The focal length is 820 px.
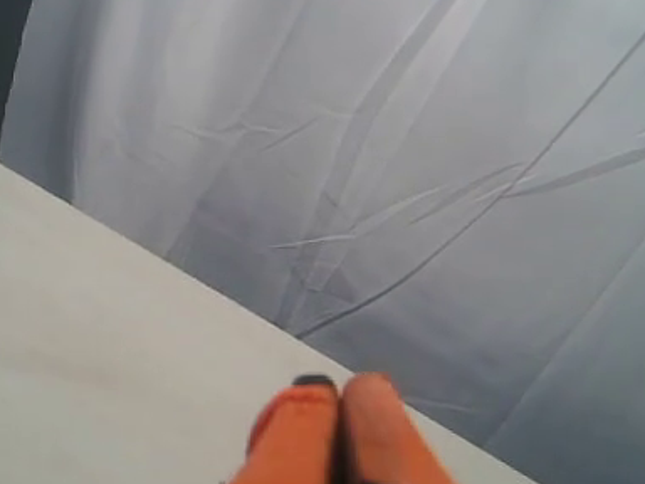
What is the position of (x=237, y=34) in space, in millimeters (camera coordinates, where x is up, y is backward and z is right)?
(199, -787, -81)

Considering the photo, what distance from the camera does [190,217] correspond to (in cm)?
85.4

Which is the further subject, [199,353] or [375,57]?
[375,57]

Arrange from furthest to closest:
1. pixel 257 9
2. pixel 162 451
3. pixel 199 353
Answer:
pixel 257 9, pixel 199 353, pixel 162 451

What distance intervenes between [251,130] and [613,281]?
411mm

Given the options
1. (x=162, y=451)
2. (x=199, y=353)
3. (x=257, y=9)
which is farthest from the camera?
(x=257, y=9)

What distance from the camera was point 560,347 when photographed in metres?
0.90

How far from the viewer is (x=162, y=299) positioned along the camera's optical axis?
664mm

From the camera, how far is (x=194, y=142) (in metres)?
0.83

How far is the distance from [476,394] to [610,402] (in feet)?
0.48

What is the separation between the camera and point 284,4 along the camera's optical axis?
775mm

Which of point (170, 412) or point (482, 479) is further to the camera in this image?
point (482, 479)

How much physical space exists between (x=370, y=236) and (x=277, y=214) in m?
0.10

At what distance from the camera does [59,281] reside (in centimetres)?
59.5

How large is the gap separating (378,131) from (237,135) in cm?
14.1

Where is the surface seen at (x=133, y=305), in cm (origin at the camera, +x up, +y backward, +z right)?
(-4.7, -63.0, -14.3)

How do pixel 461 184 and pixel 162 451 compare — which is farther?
pixel 461 184

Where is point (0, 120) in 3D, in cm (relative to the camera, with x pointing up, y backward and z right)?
(12.7, -86.7, -33.5)

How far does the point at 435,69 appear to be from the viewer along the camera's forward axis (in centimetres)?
79.5

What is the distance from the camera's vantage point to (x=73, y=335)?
0.55 metres

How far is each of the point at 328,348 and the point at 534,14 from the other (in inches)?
15.95

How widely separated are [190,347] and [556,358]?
1.479 ft

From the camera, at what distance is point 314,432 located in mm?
97
